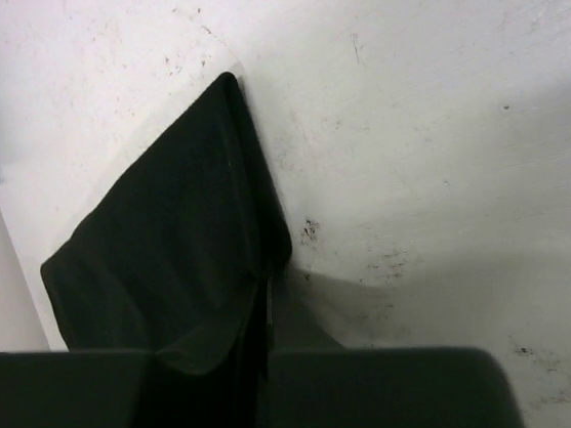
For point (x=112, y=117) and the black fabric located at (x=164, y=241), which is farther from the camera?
point (x=112, y=117)
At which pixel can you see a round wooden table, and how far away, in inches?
This image doesn't seem to have a round wooden table in it.
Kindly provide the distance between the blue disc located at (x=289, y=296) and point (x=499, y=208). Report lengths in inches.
The camera can't see the blue disc from here.
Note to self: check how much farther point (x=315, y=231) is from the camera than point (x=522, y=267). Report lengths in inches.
2 in
